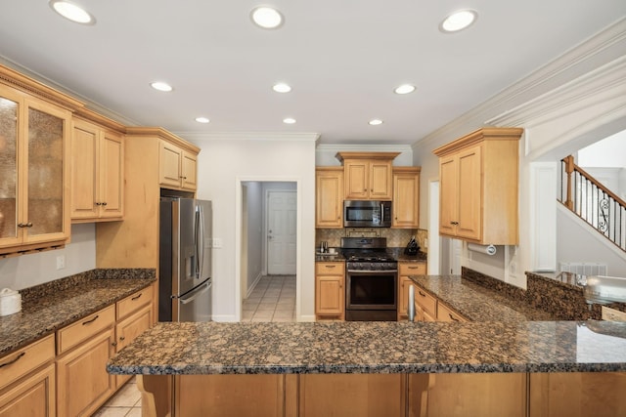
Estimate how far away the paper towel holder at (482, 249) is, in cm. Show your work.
Edge pixels: (467, 248), (496, 250)
True size ≈ 27.2 cm
Size in the image = √((496 - 467)² + (250 - 248)²) = 29 px
Focal length ≈ 290 px
Distance = focal length × true size / size in the image = 290 × 27.2 / 29 = 272.0 cm
